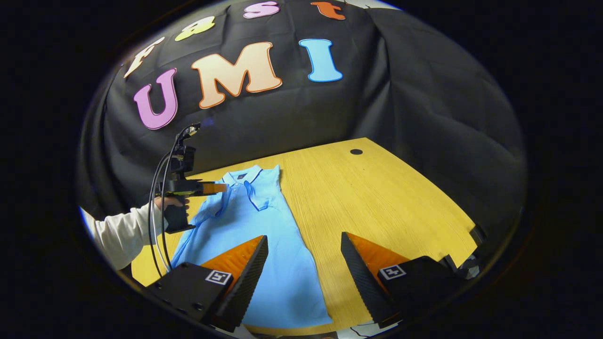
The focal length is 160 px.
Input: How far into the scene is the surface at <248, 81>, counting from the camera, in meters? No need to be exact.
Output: Around 0.48m.
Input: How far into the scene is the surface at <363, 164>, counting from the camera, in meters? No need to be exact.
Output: Around 0.52m.
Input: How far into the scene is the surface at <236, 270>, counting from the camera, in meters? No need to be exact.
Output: Around 0.07m.
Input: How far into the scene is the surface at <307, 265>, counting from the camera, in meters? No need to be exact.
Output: Around 0.24m.
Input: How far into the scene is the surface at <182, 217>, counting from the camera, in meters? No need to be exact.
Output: Around 0.23m.
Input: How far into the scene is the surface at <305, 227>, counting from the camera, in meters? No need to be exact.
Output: Around 0.32m.
